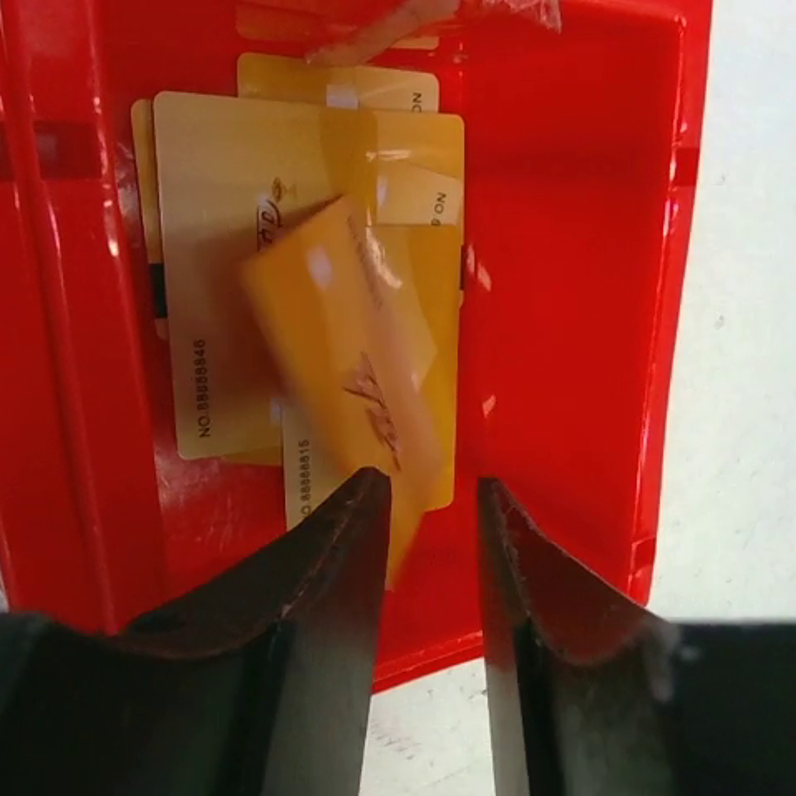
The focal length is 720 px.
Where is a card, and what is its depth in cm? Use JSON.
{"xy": [274, 78], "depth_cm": 16.7}
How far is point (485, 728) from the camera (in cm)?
27.7
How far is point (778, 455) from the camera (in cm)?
32.4
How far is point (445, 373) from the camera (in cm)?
21.2
